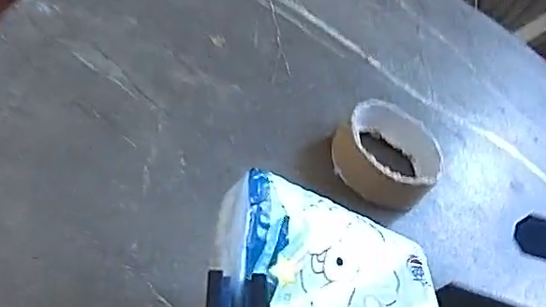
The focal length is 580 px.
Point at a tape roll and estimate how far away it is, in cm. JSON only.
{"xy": [400, 180], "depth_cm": 23.2}
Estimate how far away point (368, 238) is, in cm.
15.3
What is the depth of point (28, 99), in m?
0.207
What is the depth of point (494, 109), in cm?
33.7
